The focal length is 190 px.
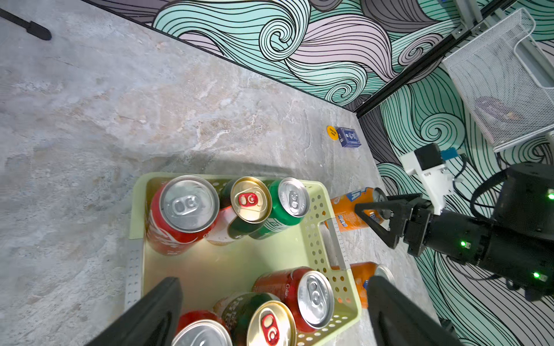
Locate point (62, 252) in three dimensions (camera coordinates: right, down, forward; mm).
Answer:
(-229, 77, 209)

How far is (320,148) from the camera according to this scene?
0.560 m

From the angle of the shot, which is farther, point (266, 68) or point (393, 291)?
point (266, 68)

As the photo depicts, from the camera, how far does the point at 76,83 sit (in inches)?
11.01

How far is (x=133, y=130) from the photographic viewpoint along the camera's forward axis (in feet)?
0.976

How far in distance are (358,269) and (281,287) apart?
0.159m

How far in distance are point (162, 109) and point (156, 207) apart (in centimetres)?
22.9

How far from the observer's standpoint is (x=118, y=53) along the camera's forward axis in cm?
33.2

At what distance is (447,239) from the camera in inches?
10.38

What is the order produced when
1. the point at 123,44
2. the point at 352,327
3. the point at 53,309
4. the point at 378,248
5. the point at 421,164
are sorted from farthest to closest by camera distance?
the point at 378,248 > the point at 352,327 > the point at 123,44 > the point at 421,164 > the point at 53,309

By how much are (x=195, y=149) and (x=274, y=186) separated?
0.172 meters

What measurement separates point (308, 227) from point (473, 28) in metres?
0.714

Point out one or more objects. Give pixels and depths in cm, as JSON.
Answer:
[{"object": "red can", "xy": [182, 215], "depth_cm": 18.0}]

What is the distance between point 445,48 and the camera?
604mm

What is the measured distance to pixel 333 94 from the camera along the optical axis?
728 millimetres

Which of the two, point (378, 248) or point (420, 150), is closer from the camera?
point (420, 150)

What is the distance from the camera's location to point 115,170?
0.265 meters

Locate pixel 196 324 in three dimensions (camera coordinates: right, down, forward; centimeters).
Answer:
(-6.1, 11.0, 15.4)
